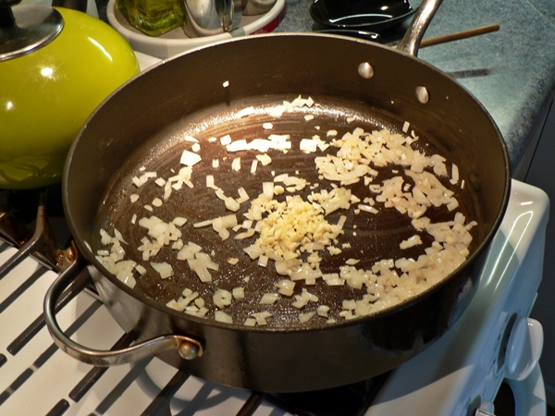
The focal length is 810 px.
Q: Need the pan rim's length.
(A) 10.8 inches
(B) 7.2 inches
(C) 16.3 inches
(D) 4.8 inches
A: A
Q: Need the stove control knob @ [523, 348]'s length.
(A) 3.4 inches
(B) 6.0 inches
(C) 1.9 inches
A: C
Q: Is it the pan rim or the wooden handle @ [459, 35] that's closer to the camera?
(A) the wooden handle
(B) the pan rim
A: B
